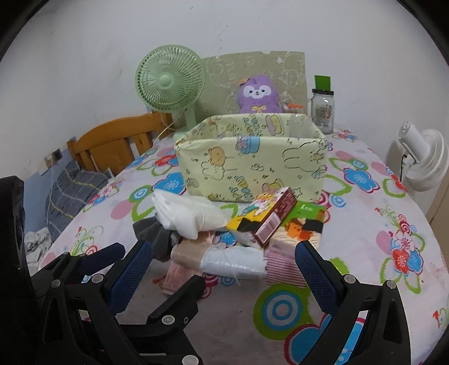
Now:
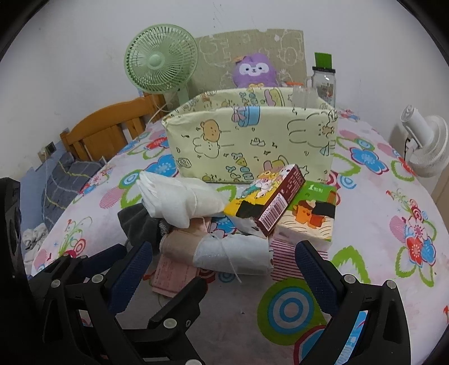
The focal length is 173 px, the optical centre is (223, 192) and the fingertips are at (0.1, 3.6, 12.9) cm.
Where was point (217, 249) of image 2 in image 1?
[220, 258]
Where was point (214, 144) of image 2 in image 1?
[219, 168]
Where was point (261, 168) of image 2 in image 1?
[260, 190]
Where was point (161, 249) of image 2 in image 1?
[172, 256]
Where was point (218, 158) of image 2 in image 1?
[222, 180]
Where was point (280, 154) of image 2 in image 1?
[276, 178]
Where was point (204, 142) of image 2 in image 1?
[211, 166]
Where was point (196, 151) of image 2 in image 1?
[204, 173]
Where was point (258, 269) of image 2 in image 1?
[254, 275]
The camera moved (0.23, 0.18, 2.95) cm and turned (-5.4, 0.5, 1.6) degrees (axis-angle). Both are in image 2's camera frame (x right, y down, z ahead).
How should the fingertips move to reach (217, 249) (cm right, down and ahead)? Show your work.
In image 1: (220, 258)
Lens distortion: too large to triangulate
Depth: about 13.0 cm
Right of the camera: about -0.5 cm
Down from the camera: about 4.5 cm
From the fingertips = (right, down, depth) - fingertips = (-0.5, 4.5, 13.0) - (0.1, 3.6, 12.9) = (-0.6, 0.9, 0.1) cm
If I closed now, would that point be between the fingertips? yes
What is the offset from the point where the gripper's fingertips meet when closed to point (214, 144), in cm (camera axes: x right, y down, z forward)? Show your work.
In image 1: (219, 168)
Lens distortion: small
Without the rotation = (219, 168) rotated by (5.4, -0.5, -1.6) degrees = (216, 151)
Disparity in y = 151 - 144 = 7 px, too small to triangulate
Depth: about 18.3 cm
Right of the camera = (x - centre x) * depth / focal length = (214 - 223) * 18.3 / 173 = -1.0 cm
Down from the camera = (y - centre y) * depth / focal length = (144 - 192) * 18.3 / 173 = -5.1 cm
From the fingertips = (right, down, depth) - fingertips = (-1.0, -5.1, 18.3) - (0.1, 3.6, 12.9) = (-1.1, -8.7, 5.4) cm
If I closed now, would that point be between the fingertips? no
